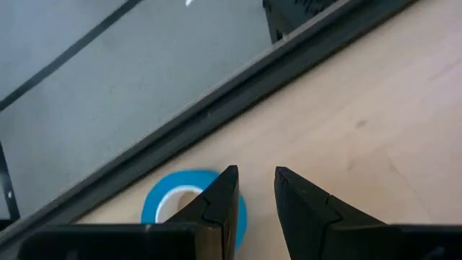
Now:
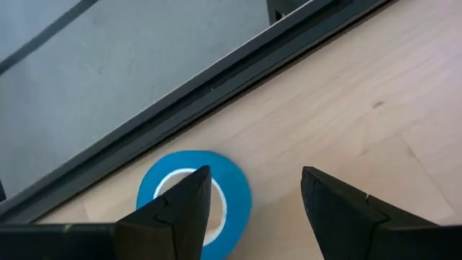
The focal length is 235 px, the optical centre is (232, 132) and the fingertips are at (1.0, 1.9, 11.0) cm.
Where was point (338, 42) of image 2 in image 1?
[327, 65]
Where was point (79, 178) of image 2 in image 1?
[89, 196]
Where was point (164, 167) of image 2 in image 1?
[166, 185]
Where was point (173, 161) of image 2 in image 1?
[174, 179]
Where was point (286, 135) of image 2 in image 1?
[280, 152]
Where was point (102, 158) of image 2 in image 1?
[111, 177]
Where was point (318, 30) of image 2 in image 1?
[310, 55]
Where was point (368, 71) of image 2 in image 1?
[352, 93]
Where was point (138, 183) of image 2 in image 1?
[142, 200]
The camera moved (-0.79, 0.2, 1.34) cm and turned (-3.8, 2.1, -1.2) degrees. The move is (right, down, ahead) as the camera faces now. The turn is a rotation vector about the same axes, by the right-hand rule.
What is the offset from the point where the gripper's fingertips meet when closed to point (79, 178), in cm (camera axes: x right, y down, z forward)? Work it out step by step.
In image 1: (89, 196)
Lens distortion: small
Without the rotation = (89, 196) rotated by (3.8, -2.1, 1.2) degrees = (78, 178)
Parallax in x = 78 - 79 = -1 px, too small to triangulate
Depth ≈ 14.4 cm
Right of the camera ≈ -9.6 cm
Down from the camera ≈ 2.9 cm
From the fingertips = (right, down, depth) - fingertips = (-9.6, 2.9, 14.4) - (1.0, 1.9, 11.0) = (-10.6, 1.0, 3.4) cm
If I closed now, would that point be between the fingertips? no
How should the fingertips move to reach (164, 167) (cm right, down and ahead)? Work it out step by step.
In image 1: (166, 185)
Lens distortion: small
Without the rotation = (166, 185) rotated by (3.8, -2.1, 1.2) degrees = (157, 168)
Parallax in x = 157 - 164 = -7 px, too small to triangulate
Depth ≈ 12.6 cm
Right of the camera = (x - centre x) × depth / focal length = (164 - 232) × 12.6 / 235 = -3.6 cm
Down from the camera = (y - centre y) × depth / focal length = (167 - 132) × 12.6 / 235 = 1.9 cm
From the fingertips = (right, down, depth) - fingertips = (-3.6, 1.9, 12.6) - (1.0, 1.9, 11.0) = (-4.6, 0.0, 1.6) cm
If I closed now, would that point be between the fingertips? no
